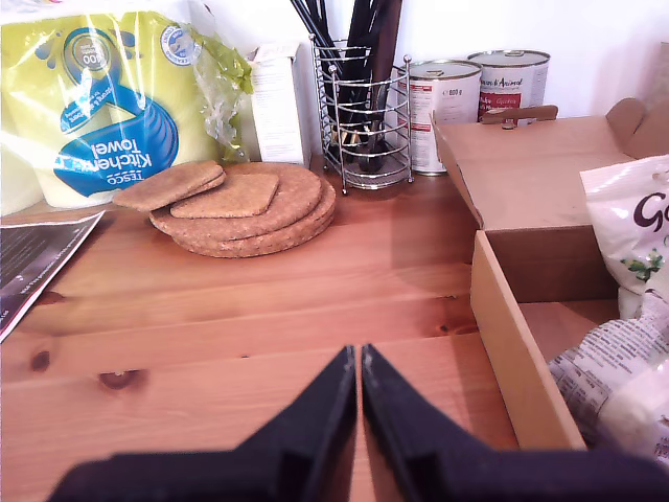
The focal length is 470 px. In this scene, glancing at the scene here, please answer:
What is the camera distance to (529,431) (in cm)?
23.8

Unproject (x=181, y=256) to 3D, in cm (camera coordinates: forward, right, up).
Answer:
(47.8, -16.2, 0.0)

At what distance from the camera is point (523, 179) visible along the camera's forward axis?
42.3 cm

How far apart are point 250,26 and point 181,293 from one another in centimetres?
38.8

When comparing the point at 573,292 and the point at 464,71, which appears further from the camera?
the point at 464,71

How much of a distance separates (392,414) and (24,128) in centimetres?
59.7

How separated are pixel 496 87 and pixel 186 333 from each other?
1.529ft

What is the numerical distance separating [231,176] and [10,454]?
339 millimetres

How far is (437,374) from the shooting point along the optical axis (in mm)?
312

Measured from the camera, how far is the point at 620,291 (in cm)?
32.7

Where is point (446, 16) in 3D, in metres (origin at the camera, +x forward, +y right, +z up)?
(0.630, 0.139, 0.319)

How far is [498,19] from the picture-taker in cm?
63.7

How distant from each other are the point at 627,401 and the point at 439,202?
1.125 feet

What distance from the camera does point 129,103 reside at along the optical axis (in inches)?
20.71

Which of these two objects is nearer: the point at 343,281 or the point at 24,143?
the point at 343,281

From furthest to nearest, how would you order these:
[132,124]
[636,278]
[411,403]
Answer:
[132,124], [636,278], [411,403]

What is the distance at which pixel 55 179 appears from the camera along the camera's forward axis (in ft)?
1.864

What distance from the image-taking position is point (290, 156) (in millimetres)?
593

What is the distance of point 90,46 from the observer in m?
0.492

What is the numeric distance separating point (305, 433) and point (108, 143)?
1.812 feet

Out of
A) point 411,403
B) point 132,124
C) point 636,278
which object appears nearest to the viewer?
point 411,403

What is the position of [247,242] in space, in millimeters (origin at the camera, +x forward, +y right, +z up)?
(456, -91, 14)

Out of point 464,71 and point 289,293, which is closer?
point 289,293
